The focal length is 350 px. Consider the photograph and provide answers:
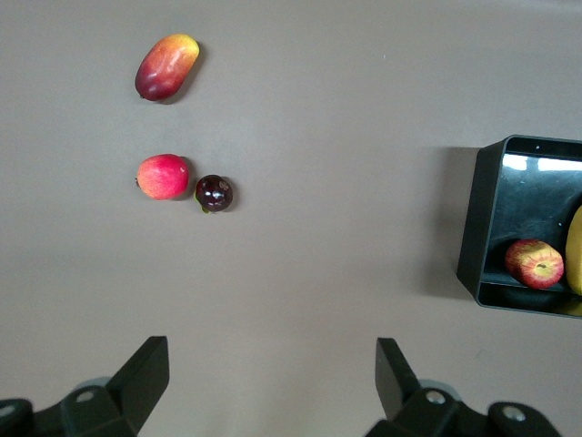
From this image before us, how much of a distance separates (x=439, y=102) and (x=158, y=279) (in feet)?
1.872

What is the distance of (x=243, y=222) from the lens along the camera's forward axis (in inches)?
24.23

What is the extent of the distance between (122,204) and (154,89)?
0.696 feet

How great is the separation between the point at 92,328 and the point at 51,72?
468 mm

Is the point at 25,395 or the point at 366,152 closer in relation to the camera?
the point at 366,152

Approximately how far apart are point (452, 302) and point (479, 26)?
0.445 metres

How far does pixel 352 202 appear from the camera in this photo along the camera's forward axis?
1.951 ft

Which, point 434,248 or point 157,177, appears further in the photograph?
point 434,248

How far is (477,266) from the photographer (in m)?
0.504

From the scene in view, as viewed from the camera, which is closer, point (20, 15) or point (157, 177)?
point (157, 177)

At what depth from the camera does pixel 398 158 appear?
1.897ft

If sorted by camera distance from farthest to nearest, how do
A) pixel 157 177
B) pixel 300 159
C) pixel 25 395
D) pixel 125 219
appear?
pixel 25 395
pixel 125 219
pixel 300 159
pixel 157 177

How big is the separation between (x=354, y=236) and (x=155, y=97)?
0.397 meters

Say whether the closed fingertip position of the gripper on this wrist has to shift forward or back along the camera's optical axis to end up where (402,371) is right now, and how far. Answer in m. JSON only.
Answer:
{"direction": "back", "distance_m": 0.044}

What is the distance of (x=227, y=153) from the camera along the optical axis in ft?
1.971

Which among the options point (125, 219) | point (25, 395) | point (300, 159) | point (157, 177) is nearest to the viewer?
point (157, 177)

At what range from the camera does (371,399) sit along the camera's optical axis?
0.642 metres

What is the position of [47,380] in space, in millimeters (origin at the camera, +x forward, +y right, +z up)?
(695, -490, -313)

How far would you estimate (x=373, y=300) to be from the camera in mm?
615

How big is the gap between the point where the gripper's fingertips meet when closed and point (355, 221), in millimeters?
454

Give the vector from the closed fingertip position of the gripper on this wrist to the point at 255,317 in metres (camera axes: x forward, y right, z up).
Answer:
(0.474, -0.060, -0.109)

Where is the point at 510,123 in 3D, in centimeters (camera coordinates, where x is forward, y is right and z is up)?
(55.6, 34.5, 15.8)

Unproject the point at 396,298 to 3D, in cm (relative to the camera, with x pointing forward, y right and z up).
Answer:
(61.1, 17.7, -13.1)

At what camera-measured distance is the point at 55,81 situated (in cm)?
60.8

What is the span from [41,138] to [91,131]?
9.6 centimetres

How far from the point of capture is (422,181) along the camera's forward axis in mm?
580

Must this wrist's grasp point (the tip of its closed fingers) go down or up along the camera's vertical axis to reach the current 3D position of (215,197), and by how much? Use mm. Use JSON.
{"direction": "up", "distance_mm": 102}
